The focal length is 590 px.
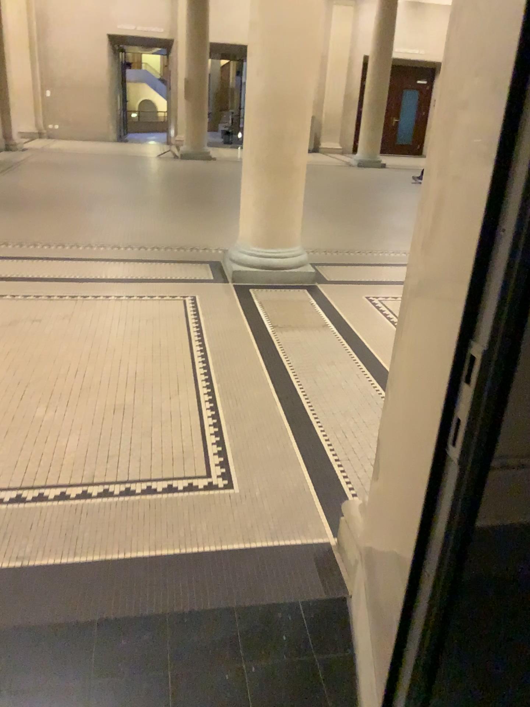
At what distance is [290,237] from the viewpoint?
4922 millimetres

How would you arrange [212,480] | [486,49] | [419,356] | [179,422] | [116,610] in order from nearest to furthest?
[486,49]
[419,356]
[116,610]
[212,480]
[179,422]

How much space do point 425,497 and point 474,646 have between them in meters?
0.22

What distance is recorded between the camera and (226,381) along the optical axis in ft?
10.4

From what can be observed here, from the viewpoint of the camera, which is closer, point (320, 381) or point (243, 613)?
point (243, 613)

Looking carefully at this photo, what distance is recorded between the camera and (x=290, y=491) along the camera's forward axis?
2303mm

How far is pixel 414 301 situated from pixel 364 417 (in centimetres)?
177

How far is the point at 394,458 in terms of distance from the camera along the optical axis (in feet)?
4.44

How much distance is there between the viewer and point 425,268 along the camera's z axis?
118cm

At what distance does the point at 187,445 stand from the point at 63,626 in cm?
101

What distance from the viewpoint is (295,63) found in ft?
14.4

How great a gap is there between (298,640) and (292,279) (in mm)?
3585

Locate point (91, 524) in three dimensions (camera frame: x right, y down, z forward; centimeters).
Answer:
(-60, 62, 205)

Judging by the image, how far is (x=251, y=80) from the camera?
14.7 ft

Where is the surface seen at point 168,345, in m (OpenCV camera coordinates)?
(-0.58, 0.00, 3.58)

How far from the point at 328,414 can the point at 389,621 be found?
5.52 ft

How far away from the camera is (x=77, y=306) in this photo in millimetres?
4148

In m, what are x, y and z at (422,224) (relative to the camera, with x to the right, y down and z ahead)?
(0.34, -0.26, 1.26)

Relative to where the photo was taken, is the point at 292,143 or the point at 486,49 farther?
the point at 292,143

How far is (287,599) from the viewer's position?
5.90ft

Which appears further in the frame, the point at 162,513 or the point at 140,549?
the point at 162,513

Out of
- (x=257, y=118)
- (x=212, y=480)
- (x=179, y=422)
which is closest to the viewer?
(x=212, y=480)

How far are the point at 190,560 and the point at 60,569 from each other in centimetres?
41
